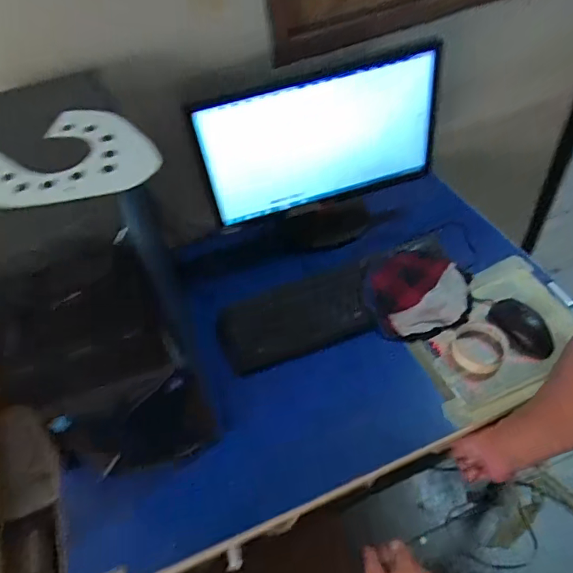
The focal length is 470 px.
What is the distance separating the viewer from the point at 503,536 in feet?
4.313

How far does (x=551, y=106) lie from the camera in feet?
4.261

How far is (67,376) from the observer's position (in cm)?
50.8

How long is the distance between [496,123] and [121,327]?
1109 millimetres

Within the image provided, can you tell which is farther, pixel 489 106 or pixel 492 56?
pixel 489 106

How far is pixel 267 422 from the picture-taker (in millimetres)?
815

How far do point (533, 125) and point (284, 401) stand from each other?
1.057m

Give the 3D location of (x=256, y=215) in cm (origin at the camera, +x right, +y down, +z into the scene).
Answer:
(-6.0, -14.1, 93.4)

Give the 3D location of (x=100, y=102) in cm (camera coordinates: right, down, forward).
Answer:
(-35.8, -35.4, 91.2)

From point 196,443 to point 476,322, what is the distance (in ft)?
1.666

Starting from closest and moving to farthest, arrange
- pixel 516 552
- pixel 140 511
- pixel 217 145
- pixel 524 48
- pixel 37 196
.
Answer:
pixel 37 196 → pixel 140 511 → pixel 217 145 → pixel 524 48 → pixel 516 552

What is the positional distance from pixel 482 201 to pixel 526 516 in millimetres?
908

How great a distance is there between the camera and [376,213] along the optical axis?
3.258ft

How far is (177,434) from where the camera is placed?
29.44 inches

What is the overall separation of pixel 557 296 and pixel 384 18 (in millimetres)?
595

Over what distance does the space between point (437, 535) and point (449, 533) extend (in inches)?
1.38

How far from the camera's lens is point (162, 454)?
734 mm

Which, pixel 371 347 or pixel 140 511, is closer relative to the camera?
pixel 140 511

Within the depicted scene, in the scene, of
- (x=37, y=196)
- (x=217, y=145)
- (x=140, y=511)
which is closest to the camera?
(x=37, y=196)

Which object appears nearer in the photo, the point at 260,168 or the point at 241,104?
the point at 241,104

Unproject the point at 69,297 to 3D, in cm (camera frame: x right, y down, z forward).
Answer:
(-19.8, 1.0, 43.2)

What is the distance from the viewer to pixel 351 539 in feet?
4.372

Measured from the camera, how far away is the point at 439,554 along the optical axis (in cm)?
130.5
